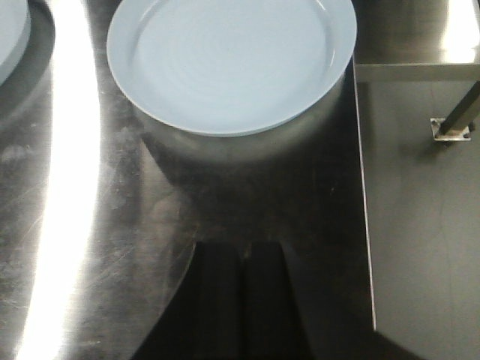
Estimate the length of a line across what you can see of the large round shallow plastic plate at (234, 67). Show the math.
Physical size ~ 16.7 cm
Opposite edges: (110, 67), (345, 67)
Apparent size = 345 - 110 = 235 px
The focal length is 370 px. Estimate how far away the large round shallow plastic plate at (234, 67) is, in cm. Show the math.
Distance from the camera = focal length * physical size / apparent size = 370 * 16.7 / 235 = 26.3 cm
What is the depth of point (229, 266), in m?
0.09
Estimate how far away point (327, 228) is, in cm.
23.2
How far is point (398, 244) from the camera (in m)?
0.94
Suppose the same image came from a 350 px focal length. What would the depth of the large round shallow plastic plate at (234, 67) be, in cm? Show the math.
Distance from the camera = focal length * physical size / apparent size = 350 * 16.7 / 235 = 24.9 cm
